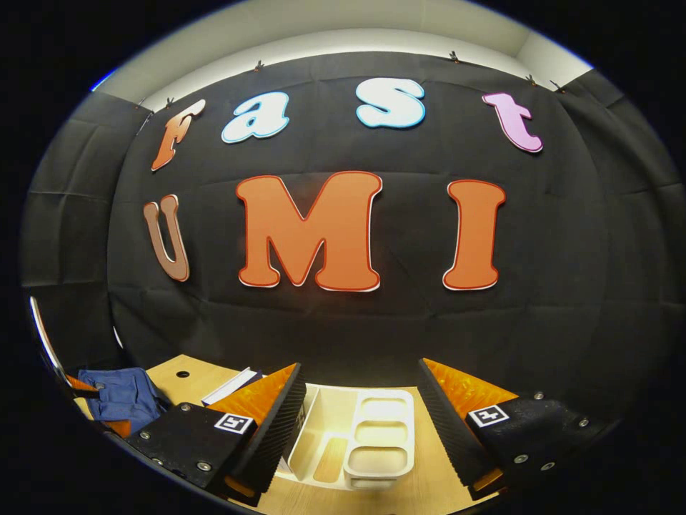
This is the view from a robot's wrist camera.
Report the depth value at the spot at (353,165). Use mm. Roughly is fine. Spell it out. four hundred sixty-nine millimetres
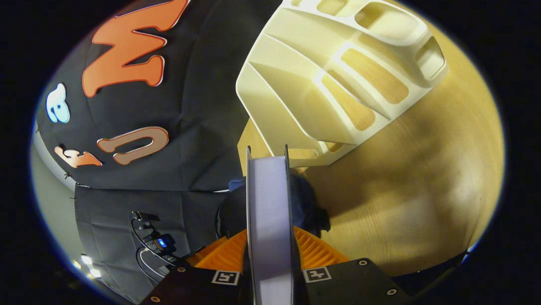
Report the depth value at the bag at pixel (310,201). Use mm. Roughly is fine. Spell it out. three hundred thirty-four millimetres
